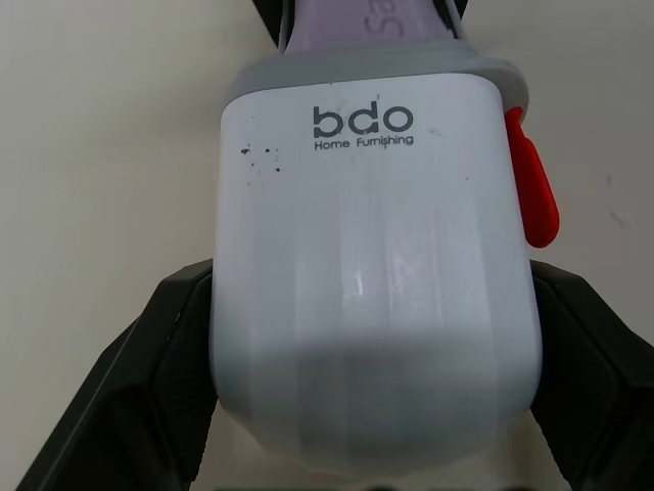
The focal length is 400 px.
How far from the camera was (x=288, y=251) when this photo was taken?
7.0 cm

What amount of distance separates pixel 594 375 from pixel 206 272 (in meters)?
0.071

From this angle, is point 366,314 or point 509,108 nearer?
point 366,314

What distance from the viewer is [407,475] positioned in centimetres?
6.9

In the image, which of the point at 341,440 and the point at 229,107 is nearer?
the point at 341,440

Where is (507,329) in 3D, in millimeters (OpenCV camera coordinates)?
(30, 14, 65)

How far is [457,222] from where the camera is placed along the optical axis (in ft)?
0.230

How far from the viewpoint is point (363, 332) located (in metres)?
0.065

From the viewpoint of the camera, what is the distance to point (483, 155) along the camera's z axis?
76 millimetres

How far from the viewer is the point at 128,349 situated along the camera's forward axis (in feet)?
0.202

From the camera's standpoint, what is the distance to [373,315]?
6.5cm

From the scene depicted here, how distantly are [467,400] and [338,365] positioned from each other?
0.85 inches

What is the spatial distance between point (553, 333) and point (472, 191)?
0.029 meters

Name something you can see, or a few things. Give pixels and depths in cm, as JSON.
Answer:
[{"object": "red latch", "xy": [530, 194], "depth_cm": 9.0}]

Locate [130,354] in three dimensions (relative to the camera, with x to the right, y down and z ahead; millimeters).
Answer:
(-30, 17, 61)

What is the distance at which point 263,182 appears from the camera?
75 mm

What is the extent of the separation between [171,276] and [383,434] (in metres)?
0.050
